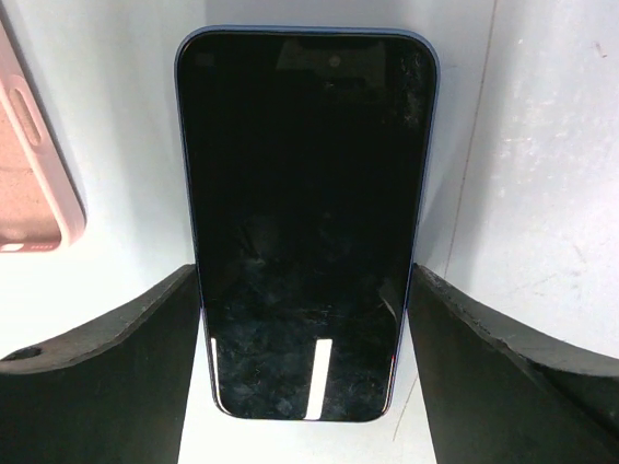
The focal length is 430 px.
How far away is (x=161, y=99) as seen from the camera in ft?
0.483

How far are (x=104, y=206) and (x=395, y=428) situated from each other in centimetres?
16.1

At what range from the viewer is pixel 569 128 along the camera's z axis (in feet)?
0.418

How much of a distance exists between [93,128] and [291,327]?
0.338ft

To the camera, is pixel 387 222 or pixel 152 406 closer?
pixel 152 406

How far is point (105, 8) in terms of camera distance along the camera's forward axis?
13.7cm

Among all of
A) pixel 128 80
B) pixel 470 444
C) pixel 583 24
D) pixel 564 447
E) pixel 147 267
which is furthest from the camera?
pixel 147 267

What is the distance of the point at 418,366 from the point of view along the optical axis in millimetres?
134

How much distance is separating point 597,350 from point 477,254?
0.062 m

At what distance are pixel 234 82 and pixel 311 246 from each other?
0.055 meters

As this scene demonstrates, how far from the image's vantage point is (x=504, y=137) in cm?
13.2

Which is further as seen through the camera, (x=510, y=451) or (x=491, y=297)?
(x=491, y=297)

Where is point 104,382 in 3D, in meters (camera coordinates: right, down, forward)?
(-0.036, 0.027, 0.077)

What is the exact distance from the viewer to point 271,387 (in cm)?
16.8

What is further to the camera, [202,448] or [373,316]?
[202,448]

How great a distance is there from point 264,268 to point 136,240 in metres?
0.066

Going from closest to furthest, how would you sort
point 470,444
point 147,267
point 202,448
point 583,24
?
1. point 470,444
2. point 583,24
3. point 147,267
4. point 202,448

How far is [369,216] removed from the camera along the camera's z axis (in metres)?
0.135

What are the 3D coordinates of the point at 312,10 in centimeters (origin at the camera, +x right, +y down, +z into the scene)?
(0.1, -6.5, 12.6)

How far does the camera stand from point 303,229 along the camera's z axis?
138 millimetres

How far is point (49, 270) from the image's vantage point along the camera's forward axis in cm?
19.6

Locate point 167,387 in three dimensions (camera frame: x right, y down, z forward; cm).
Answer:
(-3.6, 3.9, 11.0)

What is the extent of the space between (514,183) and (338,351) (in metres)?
0.084
